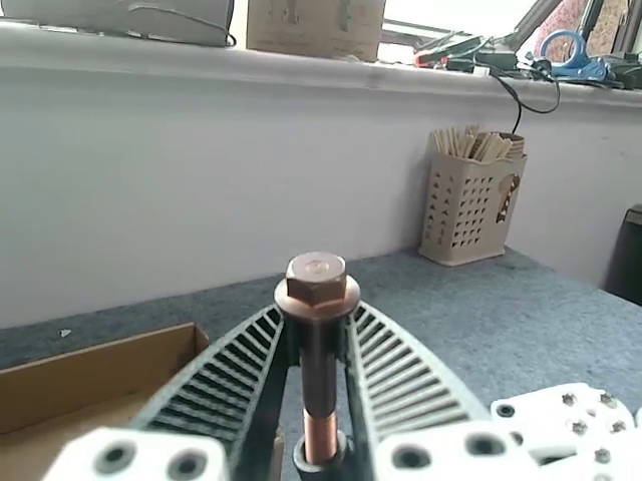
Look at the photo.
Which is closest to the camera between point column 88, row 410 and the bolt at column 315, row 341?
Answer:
I'd say the bolt at column 315, row 341.
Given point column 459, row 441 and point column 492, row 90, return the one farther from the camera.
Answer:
Probably point column 492, row 90.
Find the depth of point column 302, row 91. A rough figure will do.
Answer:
Approximately 20 inches.
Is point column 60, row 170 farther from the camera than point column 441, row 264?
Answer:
no
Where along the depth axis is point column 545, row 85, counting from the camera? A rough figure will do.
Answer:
It's about 28 inches away.
